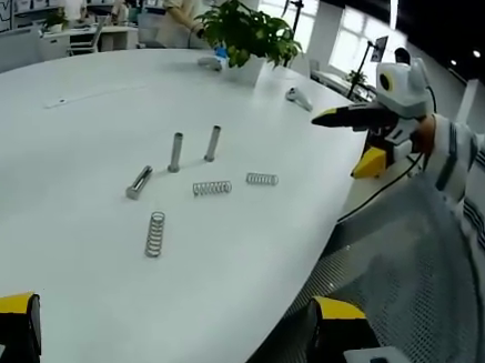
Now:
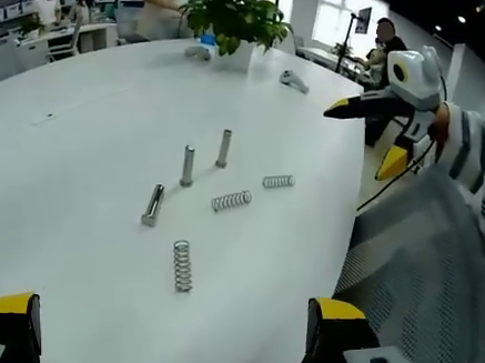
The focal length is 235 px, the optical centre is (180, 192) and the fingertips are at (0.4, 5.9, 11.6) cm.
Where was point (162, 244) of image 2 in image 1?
[141, 215]
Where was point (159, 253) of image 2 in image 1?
[136, 222]
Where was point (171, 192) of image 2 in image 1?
[158, 174]
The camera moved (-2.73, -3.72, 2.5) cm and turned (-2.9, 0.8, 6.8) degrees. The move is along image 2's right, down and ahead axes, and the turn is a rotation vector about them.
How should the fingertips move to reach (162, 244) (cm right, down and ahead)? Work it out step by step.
Match in image 1: (141, 215)
Lens distortion: small
Corrected for the turn = (141, 215) rotated by (2.9, -0.8, -6.8) degrees = (140, 208)
Disparity in y = 208 - 244 = -36 px
Pixels from centre = 208 - 192 = 16 px
Depth = (focal length · move down - pixels from centre · move ahead) / disparity = (235 · (-3.72) - 16 · 2.5) / (-36) = (-874.2 - 40) / (-36) = -914.2 / (-36) = 25.4 cm
Right of the camera = (x - centre x) · depth / focal length = (162 - 180) · 25.4 / 235 = -1.9 cm
Down from the camera = (y - centre y) · depth / focal length = (244 - 192) · 25.4 / 235 = 5.6 cm
Offset = (right, down, depth) - fingertips = (-1.9, 5.6, 25.4) - (0.4, 5.9, 11.6) = (-2.3, -0.3, 13.8) cm
Would the fingertips close on that exact spot? no
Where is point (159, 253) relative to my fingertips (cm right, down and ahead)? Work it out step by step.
Match in image 1: (136, 222)
Lens distortion: small
Corrected for the turn = (136, 222) rotated by (2.9, -0.8, -6.8) degrees = (136, 215)
Disparity in y = 215 - 253 = -38 px
Pixels from centre = 215 - 192 = 23 px
Depth = (focal length · move down - pixels from centre · move ahead) / disparity = (235 · (-3.72) - 23 · 2.5) / (-38) = (-874.2 - 57.5) / (-38) = -931.7 / (-38) = 24.5 cm
Right of the camera = (x - centre x) · depth / focal length = (159 - 180) · 24.5 / 235 = -2.2 cm
Down from the camera = (y - centre y) · depth / focal length = (253 - 192) · 24.5 / 235 = 6.4 cm
Offset = (right, down, depth) - fingertips = (-2.2, 6.4, 24.5) - (0.4, 5.9, 11.6) = (-2.6, 0.5, 12.9) cm
Would the fingertips close on that exact spot? no
